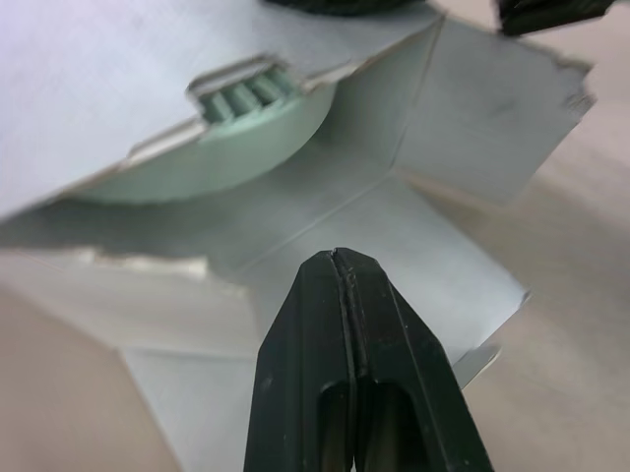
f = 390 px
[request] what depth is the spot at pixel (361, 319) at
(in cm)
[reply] 6.4 cm
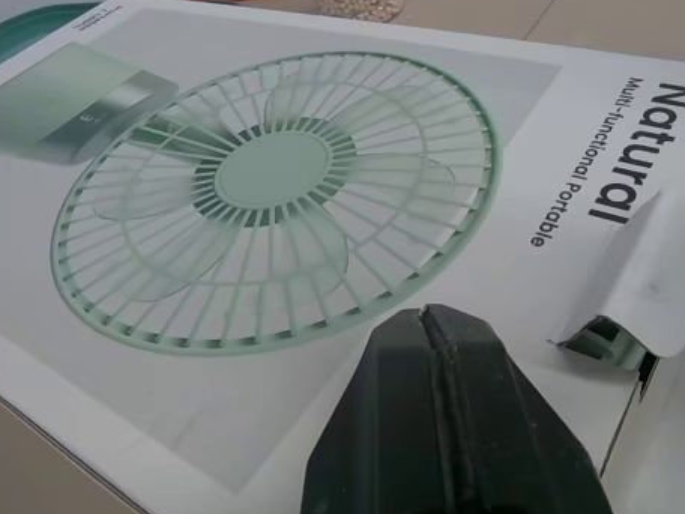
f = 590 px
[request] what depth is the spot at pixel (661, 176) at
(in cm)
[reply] 13.0 cm
